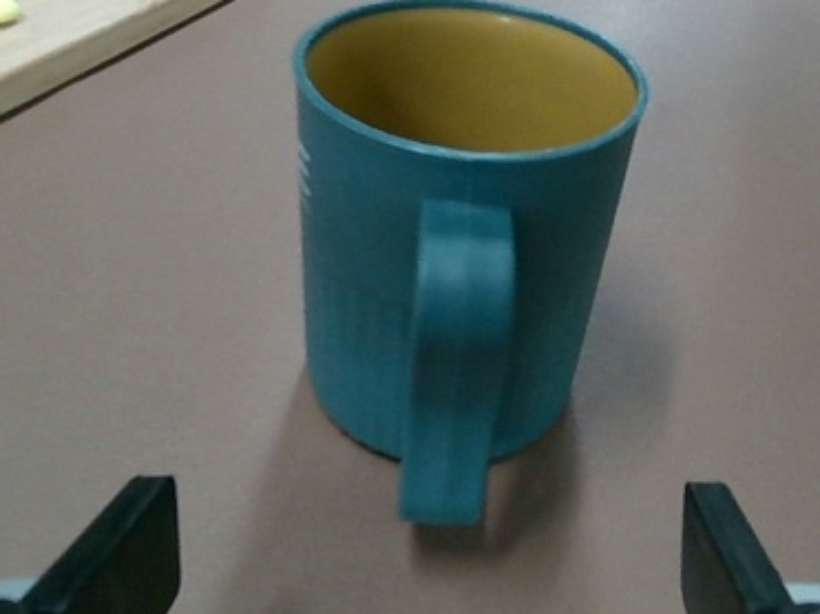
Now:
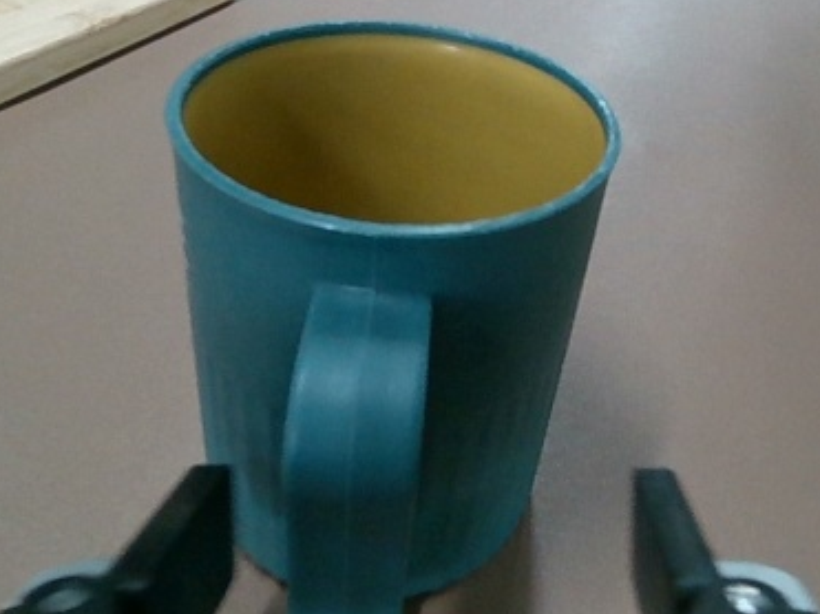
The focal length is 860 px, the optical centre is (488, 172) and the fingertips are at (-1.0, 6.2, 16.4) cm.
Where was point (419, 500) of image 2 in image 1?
[507, 363]
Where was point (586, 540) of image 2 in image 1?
[617, 421]
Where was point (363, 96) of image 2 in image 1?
[432, 59]
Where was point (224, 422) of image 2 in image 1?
[335, 319]
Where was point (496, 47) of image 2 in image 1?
[540, 17]
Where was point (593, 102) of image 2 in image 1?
[624, 61]
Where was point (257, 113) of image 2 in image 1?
[351, 72]
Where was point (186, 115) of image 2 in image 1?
[309, 69]
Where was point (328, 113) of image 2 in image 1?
[403, 73]
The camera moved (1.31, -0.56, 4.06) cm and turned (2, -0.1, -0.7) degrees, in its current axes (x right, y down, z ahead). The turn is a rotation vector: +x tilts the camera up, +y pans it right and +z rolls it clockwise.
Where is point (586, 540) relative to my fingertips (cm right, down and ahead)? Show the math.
In image 1: (617, 421)
Lens distortion: small
Corrected for the turn = (617, 421) rotated by (-2, 0.1, 0.7) degrees = (617, 456)
Shift in y = 456 − 540 = -84 px
Pixels from centre = 456 − 172 = 284 px
Depth = (focal length × move down − pixels from centre × move ahead) ÷ shift = (860 × (-0.56) − 284 × 4.06) ÷ (-84) = (-481.6 − 1153.04) ÷ (-84) = -1634.64 ÷ (-84) = 19.5 cm
Right of the camera = (x − centre x) × depth ÷ focal length = (586 − 488) × 19.5 ÷ 860 = 2.2 cm
Down from the camera = (y − centre y) × depth ÷ focal length = (540 − 172) × 19.5 ÷ 860 = 8.3 cm
From the fingertips = (right, down, depth) − fingertips = (2.2, 8.3, 19.5) − (-1.0, 6.2, 16.4) = (3.2, 2.1, 3.1) cm
Between the fingers? no
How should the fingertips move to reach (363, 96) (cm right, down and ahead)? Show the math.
In image 1: (432, 59)
Lens distortion: small
Corrected for the turn = (432, 59) rotated by (-2, 0.1, 0.7) degrees = (435, 89)
Shift in x = 435 − 363 = 72 px
Pixels from centre = 435 − 488 = -53 px
Depth = (focal length × move right − pixels from centre × move ahead) ÷ shift = (860 × 1.31 − (-53) × 4.06) ÷ 72 = (1126.6 − (-215.18)) ÷ 72 = 1341.78 ÷ 72 = 18.6 cm
Right of the camera = (x − centre x) × depth ÷ focal length = (363 − 488) × 18.6 ÷ 860 = -2.7 cm
Down from the camera = (y − centre y) × depth ÷ focal length = (96 − 172) × 18.6 ÷ 860 = -1.6 cm
From the fingertips = (right, down, depth) − fingertips = (-2.7, -1.6, 18.6) − (-1.0, 6.2, 16.4) = (-1.7, -7.8, 2.2) cm
Between the fingers? no
